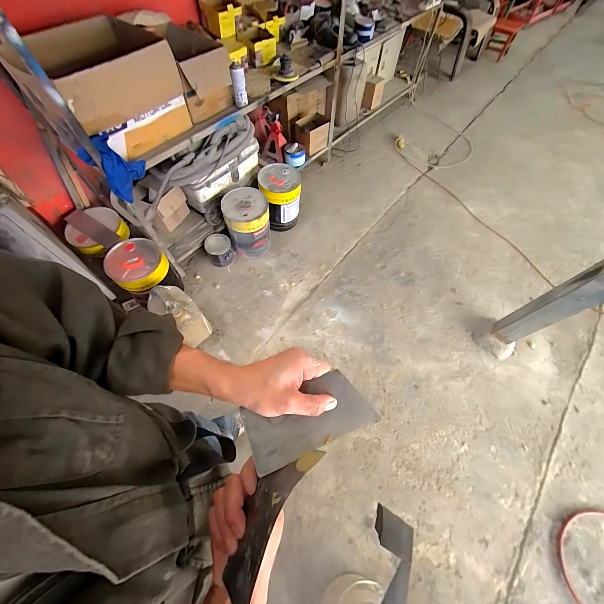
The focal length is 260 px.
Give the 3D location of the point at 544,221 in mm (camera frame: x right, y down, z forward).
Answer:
(1686, -559, 1824)

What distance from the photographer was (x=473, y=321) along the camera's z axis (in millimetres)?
1524

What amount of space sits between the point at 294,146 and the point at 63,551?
7.089ft

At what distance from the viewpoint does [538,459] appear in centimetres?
120.0

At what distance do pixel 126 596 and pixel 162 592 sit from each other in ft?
0.099

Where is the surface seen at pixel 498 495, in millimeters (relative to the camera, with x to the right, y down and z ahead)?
(856, 841, 1144)

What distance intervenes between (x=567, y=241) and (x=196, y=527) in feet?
8.200

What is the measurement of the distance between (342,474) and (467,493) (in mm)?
551

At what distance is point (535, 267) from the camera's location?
1.677 m

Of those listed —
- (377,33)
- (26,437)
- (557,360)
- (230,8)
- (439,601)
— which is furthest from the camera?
(377,33)

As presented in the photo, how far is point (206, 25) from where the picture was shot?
125.7 cm

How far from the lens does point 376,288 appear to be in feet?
5.529

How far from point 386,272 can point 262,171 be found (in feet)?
3.379

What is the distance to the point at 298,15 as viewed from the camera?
159.6 centimetres

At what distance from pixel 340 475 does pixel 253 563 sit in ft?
3.711

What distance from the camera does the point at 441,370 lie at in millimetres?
1422

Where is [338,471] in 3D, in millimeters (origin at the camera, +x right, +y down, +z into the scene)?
(167, 772, 1196)

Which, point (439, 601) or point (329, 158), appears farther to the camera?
point (329, 158)

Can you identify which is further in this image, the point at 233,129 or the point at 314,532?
the point at 233,129

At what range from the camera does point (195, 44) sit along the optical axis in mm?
998

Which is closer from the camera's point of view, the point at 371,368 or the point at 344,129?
the point at 371,368

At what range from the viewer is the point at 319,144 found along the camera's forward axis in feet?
6.610

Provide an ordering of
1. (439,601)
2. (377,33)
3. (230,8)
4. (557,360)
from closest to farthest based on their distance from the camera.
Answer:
(439,601), (230,8), (557,360), (377,33)
